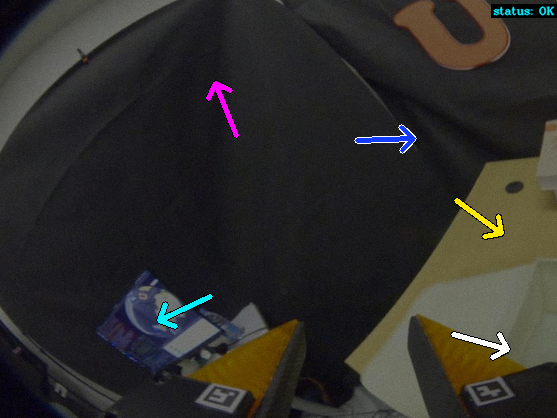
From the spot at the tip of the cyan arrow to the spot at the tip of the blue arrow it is 1189 mm.
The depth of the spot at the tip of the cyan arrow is 767 mm.
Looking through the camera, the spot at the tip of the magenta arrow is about 957 mm away.
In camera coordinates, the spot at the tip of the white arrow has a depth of 187 mm.
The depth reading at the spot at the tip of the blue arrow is 946 mm.
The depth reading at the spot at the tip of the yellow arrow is 470 mm.
